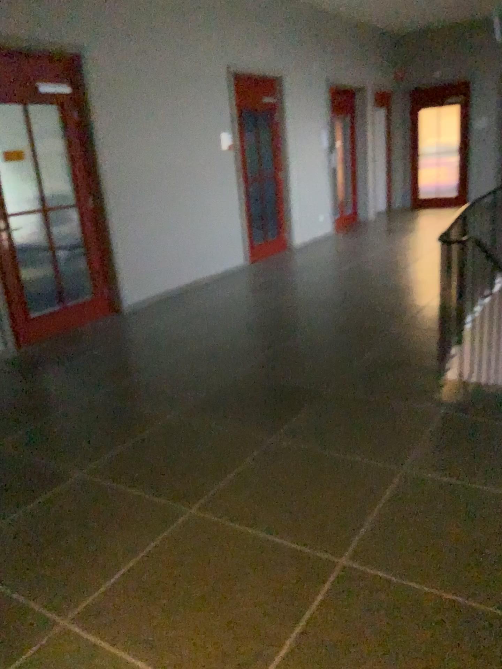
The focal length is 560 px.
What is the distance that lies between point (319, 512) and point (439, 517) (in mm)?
466

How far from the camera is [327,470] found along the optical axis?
8.50 ft

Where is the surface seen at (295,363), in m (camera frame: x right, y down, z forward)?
(0.32, 0.25, 3.93)

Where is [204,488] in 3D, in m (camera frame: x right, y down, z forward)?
(-0.21, 0.72, 2.52)

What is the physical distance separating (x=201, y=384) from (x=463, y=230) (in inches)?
76.2

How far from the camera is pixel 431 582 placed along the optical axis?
1868mm

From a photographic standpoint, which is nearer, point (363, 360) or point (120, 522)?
point (120, 522)

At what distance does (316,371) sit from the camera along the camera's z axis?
3.76 meters

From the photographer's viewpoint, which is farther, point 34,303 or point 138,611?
point 34,303

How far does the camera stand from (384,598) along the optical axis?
5.98ft

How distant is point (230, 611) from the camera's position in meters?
1.82

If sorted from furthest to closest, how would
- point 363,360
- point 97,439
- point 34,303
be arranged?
point 34,303, point 363,360, point 97,439

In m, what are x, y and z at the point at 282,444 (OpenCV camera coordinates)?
(0.16, 0.59, 2.85)

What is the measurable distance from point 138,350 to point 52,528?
2.24 m

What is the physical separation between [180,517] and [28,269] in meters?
3.24

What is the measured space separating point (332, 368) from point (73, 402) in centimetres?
170

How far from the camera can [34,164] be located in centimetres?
485

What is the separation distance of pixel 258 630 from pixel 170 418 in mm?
1642

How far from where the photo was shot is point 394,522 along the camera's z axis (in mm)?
2189

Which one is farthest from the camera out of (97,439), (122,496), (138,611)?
(97,439)

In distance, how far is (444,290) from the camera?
11.3ft

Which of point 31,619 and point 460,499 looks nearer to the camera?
point 31,619

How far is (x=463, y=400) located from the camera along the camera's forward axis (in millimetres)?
3104
